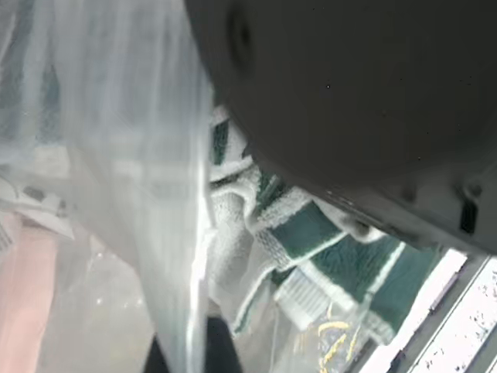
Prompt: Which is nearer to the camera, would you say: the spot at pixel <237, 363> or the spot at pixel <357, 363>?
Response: I'd say the spot at pixel <237, 363>.

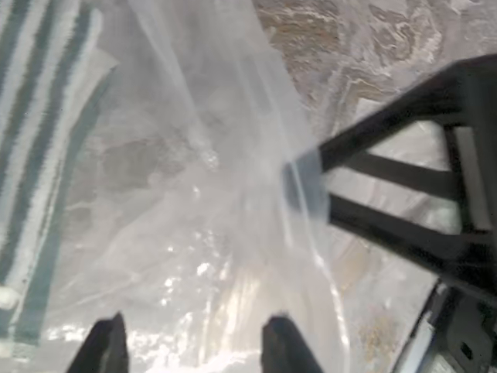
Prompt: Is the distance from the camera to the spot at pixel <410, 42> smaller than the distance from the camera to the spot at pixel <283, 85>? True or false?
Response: False

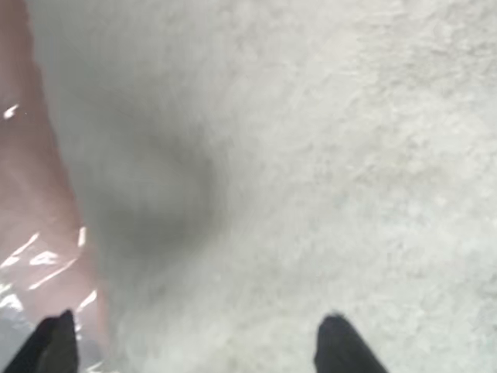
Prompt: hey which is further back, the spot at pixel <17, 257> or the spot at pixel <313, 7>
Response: The spot at pixel <17, 257>, it's more distant.

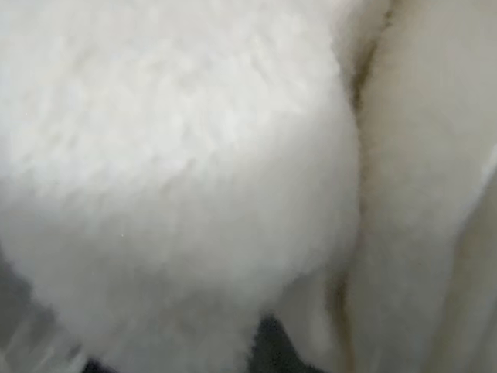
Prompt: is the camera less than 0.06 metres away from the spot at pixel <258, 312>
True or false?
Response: False

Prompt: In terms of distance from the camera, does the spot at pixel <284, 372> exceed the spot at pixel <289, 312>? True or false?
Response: False

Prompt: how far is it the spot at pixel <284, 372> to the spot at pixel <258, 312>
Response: About 0.014 metres.

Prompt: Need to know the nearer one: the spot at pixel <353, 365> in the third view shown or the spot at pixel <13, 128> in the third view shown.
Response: The nearer one is the spot at pixel <353, 365> in the third view shown.

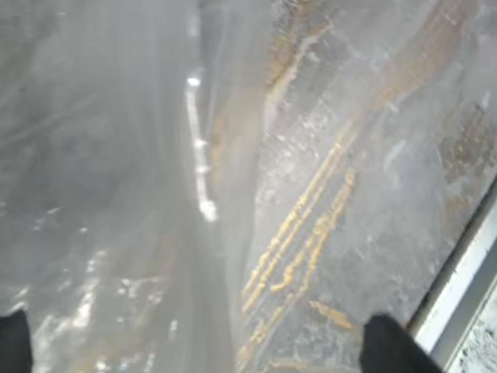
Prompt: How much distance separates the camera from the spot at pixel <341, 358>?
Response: Maybe 0.221 metres.

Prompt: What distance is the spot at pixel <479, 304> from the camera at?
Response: 0.238 metres or so.

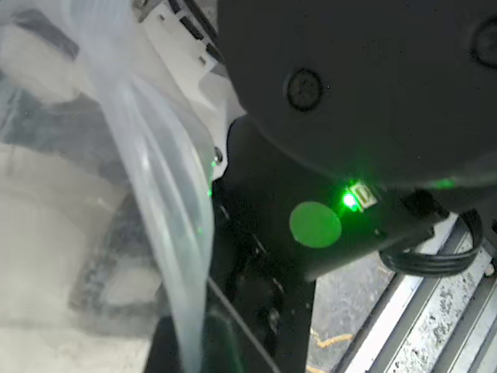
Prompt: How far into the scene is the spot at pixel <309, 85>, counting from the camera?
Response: Somewhere near 0.098 metres.

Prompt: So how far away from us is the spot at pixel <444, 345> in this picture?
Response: Maybe 0.333 metres.

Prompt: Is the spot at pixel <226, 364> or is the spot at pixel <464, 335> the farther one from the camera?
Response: The spot at pixel <464, 335> lies farther out.

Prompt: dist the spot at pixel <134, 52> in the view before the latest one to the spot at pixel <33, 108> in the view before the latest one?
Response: About 0.039 metres.

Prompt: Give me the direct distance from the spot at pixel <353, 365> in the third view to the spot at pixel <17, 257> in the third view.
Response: approx 0.100 metres

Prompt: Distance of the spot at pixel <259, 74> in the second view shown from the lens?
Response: About 0.350 metres.

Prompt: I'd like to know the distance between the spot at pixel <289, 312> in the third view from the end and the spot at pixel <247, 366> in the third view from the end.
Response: My estimate is 0.017 metres.

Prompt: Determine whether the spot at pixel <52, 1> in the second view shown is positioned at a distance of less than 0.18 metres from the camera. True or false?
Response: False

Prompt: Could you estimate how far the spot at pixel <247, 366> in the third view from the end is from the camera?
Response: The depth is 0.097 metres.

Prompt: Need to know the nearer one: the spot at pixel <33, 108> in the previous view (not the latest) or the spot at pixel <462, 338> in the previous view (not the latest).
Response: It looks like the spot at pixel <33, 108> in the previous view (not the latest) is nearer.

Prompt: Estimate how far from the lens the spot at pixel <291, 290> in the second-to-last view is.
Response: The camera is 0.211 metres from the spot at pixel <291, 290> in the second-to-last view.

